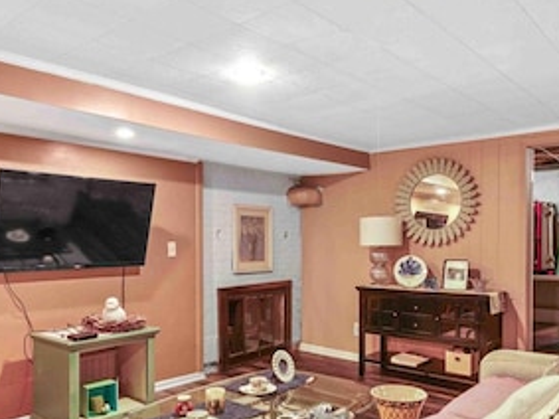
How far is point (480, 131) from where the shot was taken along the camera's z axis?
14.5 feet

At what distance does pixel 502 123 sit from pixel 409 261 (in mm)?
1463

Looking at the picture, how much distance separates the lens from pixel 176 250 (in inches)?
179

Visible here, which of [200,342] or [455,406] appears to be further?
[200,342]

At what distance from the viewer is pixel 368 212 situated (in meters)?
5.31

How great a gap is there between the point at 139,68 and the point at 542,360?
9.64ft

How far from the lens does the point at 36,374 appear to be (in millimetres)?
3382

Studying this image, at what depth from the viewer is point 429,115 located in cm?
391

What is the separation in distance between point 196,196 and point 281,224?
127 cm

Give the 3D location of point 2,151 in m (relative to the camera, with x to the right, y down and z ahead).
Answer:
(-1.91, -0.38, 3.56)

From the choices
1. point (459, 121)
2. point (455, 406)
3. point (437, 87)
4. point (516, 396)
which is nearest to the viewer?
point (516, 396)

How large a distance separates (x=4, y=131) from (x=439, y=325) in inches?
147

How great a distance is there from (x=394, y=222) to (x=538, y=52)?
226cm

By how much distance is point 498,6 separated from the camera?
2158 millimetres

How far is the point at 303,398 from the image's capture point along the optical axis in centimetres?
268

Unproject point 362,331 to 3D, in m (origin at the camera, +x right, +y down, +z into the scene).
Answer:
(0.81, 1.20, 4.72)

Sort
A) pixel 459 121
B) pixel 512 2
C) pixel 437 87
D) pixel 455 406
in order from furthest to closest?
pixel 459 121 → pixel 437 87 → pixel 455 406 → pixel 512 2

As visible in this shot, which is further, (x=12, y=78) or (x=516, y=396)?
(x=12, y=78)

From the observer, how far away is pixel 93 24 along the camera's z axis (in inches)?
92.2

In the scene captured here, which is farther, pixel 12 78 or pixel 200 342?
pixel 200 342

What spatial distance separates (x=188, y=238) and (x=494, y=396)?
2.95 meters

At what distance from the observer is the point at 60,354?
10.4ft

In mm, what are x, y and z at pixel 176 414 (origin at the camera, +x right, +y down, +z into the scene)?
(-516, 1046, 2452)
